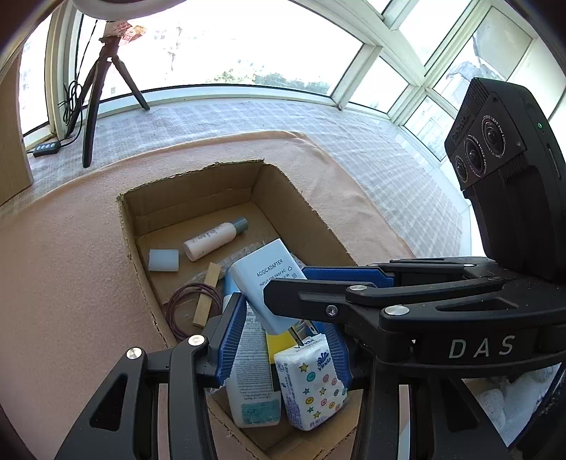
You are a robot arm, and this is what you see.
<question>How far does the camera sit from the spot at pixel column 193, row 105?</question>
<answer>around 37.3 centimeters</answer>
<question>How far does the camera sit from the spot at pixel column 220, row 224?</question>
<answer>around 21.5 centimeters</answer>
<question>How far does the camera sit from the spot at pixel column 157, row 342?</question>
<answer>around 15.1 centimeters</answer>
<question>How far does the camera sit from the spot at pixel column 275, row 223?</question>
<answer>around 25.7 centimeters</answer>
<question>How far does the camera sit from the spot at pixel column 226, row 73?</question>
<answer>around 41.1 centimeters</answer>
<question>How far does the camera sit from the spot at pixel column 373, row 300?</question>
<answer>around 6.7 centimeters</answer>
